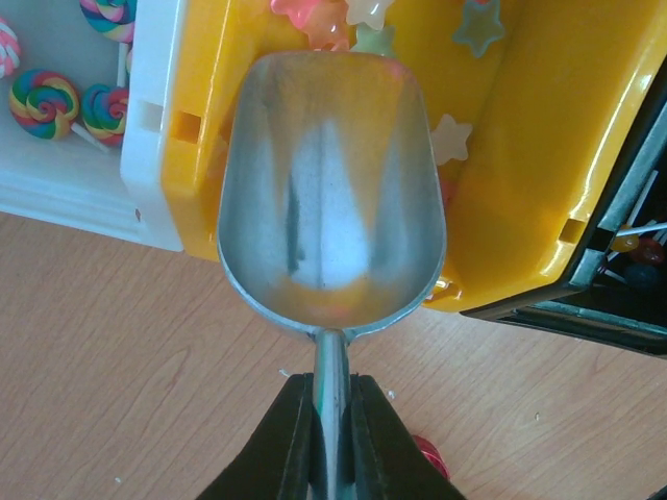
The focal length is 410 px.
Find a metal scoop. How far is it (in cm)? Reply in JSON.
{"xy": [331, 221], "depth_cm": 11.6}
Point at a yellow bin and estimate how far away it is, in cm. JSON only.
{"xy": [552, 98], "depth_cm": 13.2}
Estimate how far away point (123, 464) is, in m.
0.244
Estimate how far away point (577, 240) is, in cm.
12.2
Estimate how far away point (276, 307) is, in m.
0.099
